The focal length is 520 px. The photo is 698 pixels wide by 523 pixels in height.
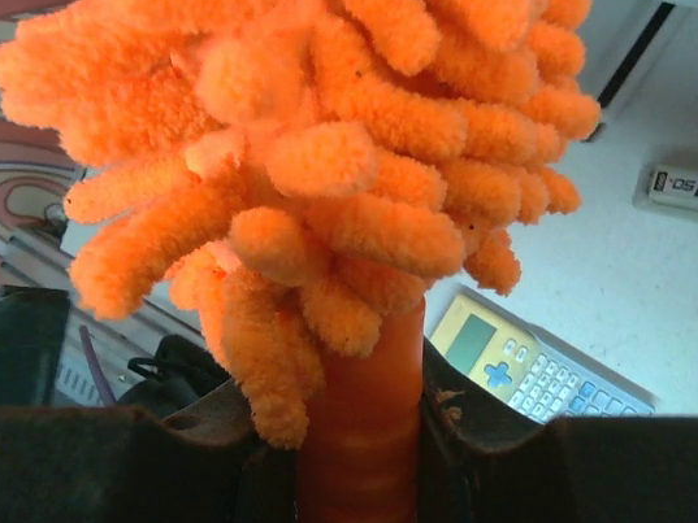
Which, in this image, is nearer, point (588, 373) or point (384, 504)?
point (384, 504)

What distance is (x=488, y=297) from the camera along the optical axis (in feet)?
1.308

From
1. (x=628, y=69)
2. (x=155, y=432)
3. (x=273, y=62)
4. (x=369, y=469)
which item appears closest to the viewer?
(x=155, y=432)

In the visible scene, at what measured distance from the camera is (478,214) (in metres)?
0.079

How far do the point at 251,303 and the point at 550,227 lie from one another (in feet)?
1.163

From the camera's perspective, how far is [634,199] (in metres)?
0.367

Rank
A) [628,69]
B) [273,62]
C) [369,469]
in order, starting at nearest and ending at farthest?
[273,62] → [369,469] → [628,69]

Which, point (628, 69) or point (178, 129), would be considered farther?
point (628, 69)

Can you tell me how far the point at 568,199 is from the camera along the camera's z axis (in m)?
0.097

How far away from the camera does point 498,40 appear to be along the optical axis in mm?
69

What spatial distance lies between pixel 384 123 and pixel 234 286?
31 millimetres

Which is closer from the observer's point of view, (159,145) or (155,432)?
(155,432)

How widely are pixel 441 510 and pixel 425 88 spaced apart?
0.190 ft

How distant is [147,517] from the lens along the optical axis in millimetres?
42

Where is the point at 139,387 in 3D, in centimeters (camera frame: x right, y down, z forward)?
(-14.4, 8.7, 35.5)

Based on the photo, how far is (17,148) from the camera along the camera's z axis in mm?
519

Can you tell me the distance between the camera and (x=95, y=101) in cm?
6.7

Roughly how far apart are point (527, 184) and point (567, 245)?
0.327m

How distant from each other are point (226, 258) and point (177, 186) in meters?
0.014

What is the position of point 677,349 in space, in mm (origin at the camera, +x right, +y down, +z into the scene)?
(237, 64, 359)

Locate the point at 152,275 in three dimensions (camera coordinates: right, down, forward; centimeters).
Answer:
(-2.6, 0.2, 6.8)

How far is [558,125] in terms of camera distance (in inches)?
3.35

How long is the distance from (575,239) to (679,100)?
0.393 ft
